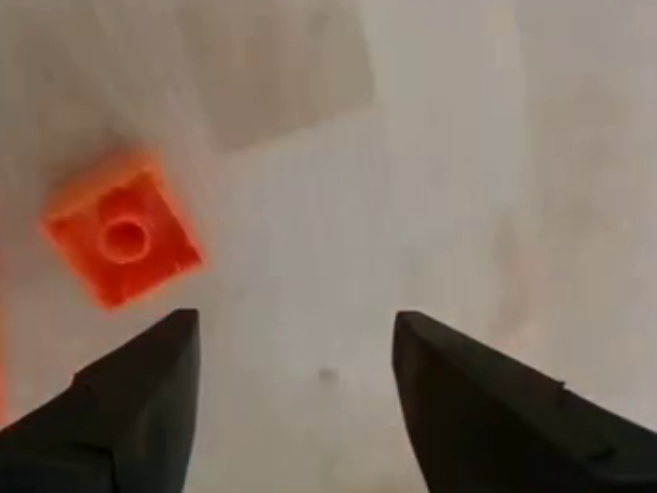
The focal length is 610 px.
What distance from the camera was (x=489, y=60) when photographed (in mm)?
187

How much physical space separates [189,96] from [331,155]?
0.047 m

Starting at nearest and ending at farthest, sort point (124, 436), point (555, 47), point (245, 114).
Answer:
point (124, 436) → point (245, 114) → point (555, 47)

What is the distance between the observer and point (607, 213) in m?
0.230

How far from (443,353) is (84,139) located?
0.116 metres

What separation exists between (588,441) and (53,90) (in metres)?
0.143

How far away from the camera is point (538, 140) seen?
206 millimetres

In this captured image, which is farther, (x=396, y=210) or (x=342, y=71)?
(x=396, y=210)

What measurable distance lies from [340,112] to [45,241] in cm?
9.5

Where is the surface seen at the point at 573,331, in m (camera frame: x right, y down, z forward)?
(0.095, 0.033, 0.253)

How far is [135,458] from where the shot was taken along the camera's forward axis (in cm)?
6.0

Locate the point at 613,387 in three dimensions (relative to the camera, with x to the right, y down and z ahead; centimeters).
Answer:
(11.9, 6.0, 27.7)

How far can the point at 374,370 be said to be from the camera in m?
0.231

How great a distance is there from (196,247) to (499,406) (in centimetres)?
10.4

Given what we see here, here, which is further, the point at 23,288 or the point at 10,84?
the point at 23,288

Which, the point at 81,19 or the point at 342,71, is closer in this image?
the point at 81,19

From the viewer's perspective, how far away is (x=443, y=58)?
7.15 inches

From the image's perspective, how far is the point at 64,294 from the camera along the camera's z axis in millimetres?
176

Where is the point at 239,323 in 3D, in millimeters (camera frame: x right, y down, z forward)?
(-30, 26, 202)

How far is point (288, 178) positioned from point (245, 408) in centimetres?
8.9

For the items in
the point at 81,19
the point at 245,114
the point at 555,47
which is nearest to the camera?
the point at 81,19

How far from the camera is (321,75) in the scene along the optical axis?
0.172m

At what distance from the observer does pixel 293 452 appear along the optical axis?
238mm
